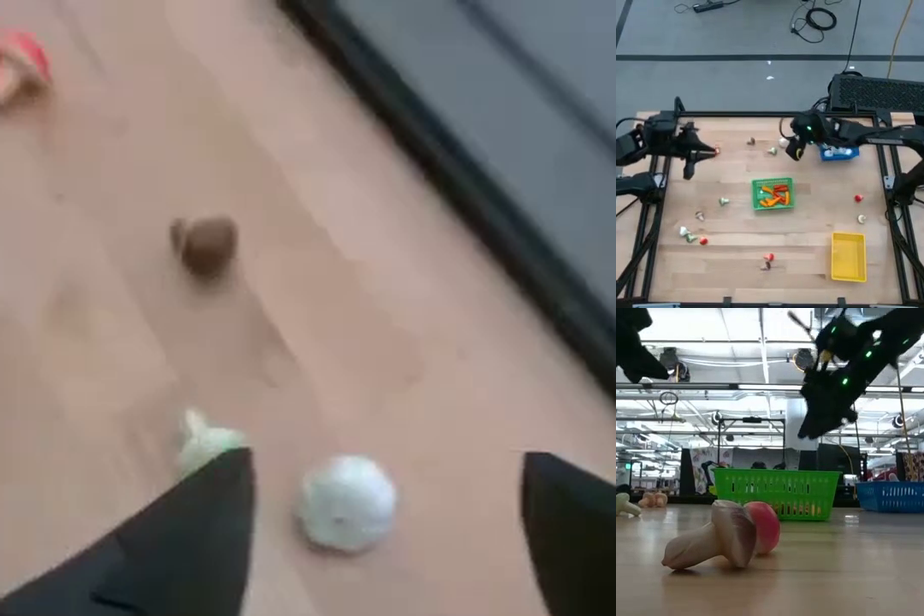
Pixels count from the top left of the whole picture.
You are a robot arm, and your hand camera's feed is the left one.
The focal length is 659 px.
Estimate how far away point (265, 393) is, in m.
0.275
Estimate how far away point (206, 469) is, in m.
0.096
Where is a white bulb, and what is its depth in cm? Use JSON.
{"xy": [343, 501], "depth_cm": 22.8}
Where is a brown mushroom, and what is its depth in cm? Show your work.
Position in the image: (205, 245)
Opposite edges: (204, 218), (204, 279)
Size in the image = 279 - 218 = 61 px
Real size ≈ 2.6 cm
Distance = focal length × real size / size in the image = 659 × 2.6 / 61 = 28.1 cm
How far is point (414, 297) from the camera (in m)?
0.305
